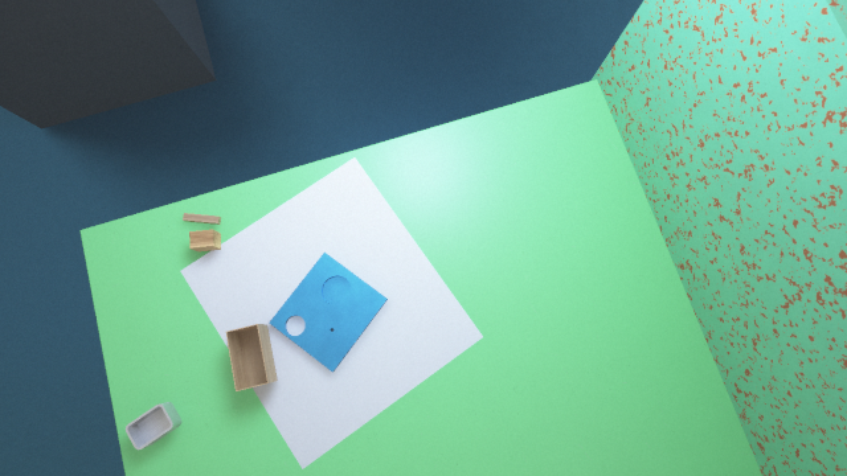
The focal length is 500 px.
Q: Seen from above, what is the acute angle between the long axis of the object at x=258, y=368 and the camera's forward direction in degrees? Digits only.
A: 16
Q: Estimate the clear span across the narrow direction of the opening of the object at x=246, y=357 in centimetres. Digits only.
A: 5.0
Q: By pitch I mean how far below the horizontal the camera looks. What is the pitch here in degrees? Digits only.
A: 79
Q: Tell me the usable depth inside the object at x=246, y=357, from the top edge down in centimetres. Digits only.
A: 5.3
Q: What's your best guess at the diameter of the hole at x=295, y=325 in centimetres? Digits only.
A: 3.6
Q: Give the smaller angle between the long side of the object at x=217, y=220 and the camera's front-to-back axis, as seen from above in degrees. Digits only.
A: 87
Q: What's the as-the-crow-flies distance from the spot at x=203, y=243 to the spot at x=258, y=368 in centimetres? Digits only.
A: 23.8
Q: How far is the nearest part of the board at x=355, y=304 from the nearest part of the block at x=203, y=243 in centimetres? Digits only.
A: 15.7
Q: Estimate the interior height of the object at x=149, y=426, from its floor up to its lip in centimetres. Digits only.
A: 2.8
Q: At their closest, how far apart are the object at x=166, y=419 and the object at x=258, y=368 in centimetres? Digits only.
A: 11.9
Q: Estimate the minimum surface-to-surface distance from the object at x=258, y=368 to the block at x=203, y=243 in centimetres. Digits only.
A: 15.3
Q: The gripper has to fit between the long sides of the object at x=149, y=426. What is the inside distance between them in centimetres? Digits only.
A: 3.9
